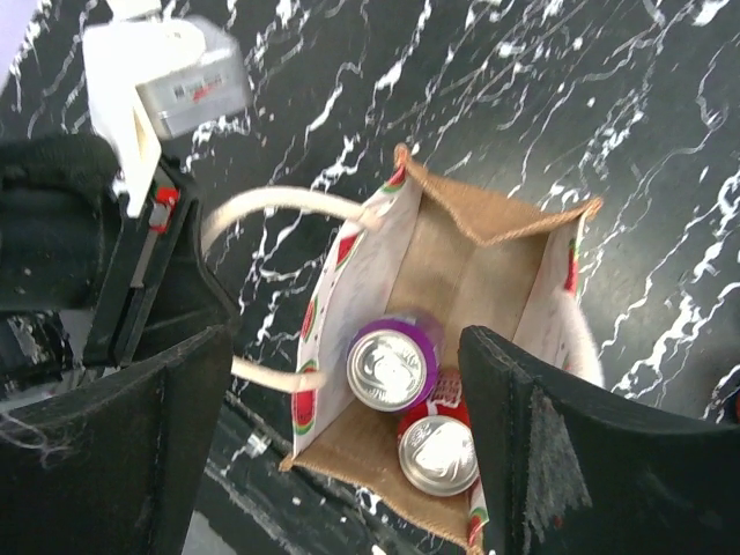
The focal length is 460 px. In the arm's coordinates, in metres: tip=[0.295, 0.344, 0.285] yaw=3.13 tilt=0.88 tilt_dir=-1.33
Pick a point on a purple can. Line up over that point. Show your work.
Purple can: pixel (387, 368)
Going straight down, the gripper lands at: (439, 290)
Offset right in the image ~ -0.021 m
Offset up in the image ~ -0.046 m
Image right, in the arm's axes = (cos(yaw), sin(yaw)) = (cos(3.13), sin(3.13)) = (-1.000, 0.012)
Image up, in the arm's axes = (-sin(yaw), cos(yaw)) = (-0.012, -1.000)
Move = offset right * image right + offset up * image up = -0.021 * (-1.000, 0.012) + (-0.046) * (-0.012, -1.000) = (0.022, 0.046) m
Target = tip + move = (0.295, 0.344) + (0.022, 0.046) = (0.317, 0.390) m
Distance to move = sqrt(0.022**2 + 0.046**2) = 0.051 m
Lined up before moving (within 0.02 m)? 0.051 >= 0.02, so no
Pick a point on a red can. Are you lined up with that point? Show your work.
Red can: pixel (437, 453)
Going straight down, the gripper lands at: (439, 290)
Offset right in the image ~ 0.012 m
Offset up in the image ~ -0.102 m
Image right, in the arm's axes = (cos(yaw), sin(yaw)) = (cos(3.13), sin(3.13)) = (-1.000, 0.012)
Image up, in the arm's axes = (-sin(yaw), cos(yaw)) = (-0.012, -1.000)
Move = offset right * image right + offset up * image up = 0.012 * (-1.000, 0.012) + (-0.102) * (-0.012, -1.000) = (-0.011, 0.102) m
Target = tip + move = (0.295, 0.344) + (-0.011, 0.102) = (0.284, 0.446) m
Distance to move = sqrt((-0.011)**2 + 0.102**2) = 0.103 m
Lined up (within 0.02 m)? 0.103 >= 0.02, so no
